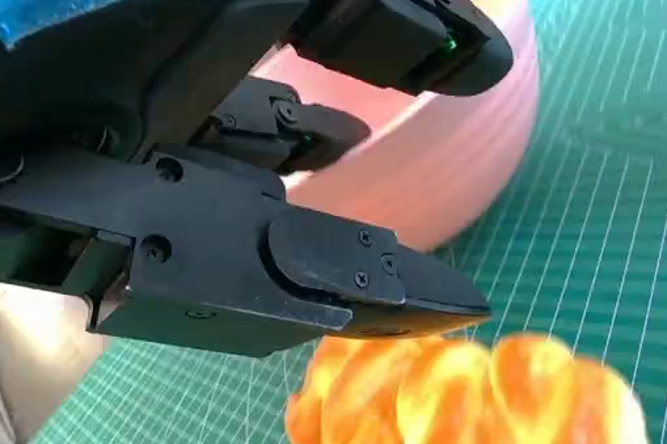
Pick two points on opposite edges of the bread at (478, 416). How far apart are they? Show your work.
Real size ~ 10.6 cm
Edge pixels: (286, 416), (644, 416)
Size in the image = 644 - 286 = 358 px
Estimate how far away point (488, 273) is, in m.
0.229
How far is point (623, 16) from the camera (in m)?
0.321
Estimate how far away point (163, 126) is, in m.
0.076
